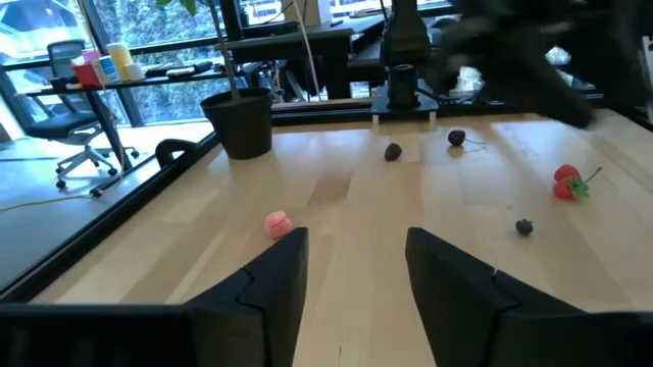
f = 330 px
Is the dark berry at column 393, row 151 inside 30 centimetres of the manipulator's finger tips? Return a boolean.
false

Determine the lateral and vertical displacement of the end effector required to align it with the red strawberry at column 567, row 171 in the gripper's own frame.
right 25.8 centimetres, down 5.5 centimetres

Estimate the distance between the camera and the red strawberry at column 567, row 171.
about 37.0 centimetres

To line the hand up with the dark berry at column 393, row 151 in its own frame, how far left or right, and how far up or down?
right 8.4 centimetres, down 6.4 centimetres

